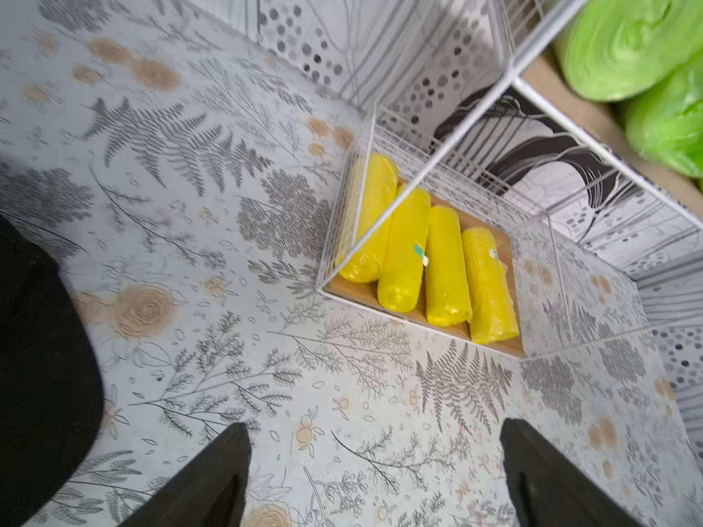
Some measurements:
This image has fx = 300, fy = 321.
Where along the depth axis is pixel (127, 70), counting from the camera, in cm? Round it. Answer in JSON.
=> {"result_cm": 31}
How far is pixel (644, 432) from me, looking through this camera, in cm? Round it. Answer in JSON.
=> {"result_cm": 45}
So how much further back is pixel (586, 431) than pixel (67, 203), then, in cm? Round it. Answer in JSON.
=> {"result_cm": 15}
Depth check: which is nearer the camera, pixel (93, 120) or pixel (479, 266)? Answer in JSON.
=> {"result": "pixel (93, 120)"}
How far would I have to move to get from pixel (89, 503) to pixel (644, 432) in a straight line, in cm? Round it. Answer in JSON.
=> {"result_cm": 70}
